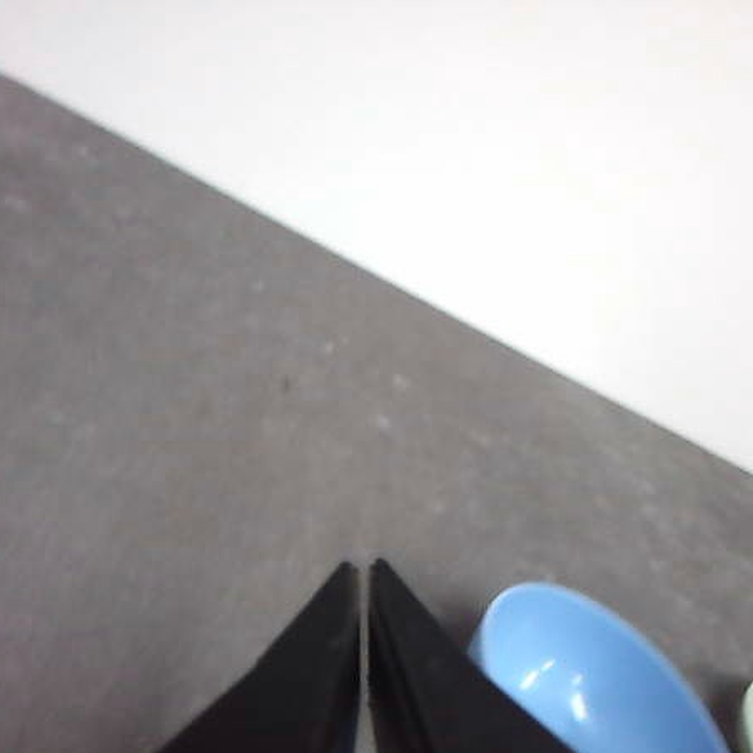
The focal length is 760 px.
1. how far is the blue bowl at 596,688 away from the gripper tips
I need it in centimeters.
31.3
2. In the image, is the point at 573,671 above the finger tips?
no
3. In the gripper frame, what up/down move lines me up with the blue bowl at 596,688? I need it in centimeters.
down 20.2
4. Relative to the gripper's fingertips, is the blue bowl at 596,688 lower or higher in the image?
lower
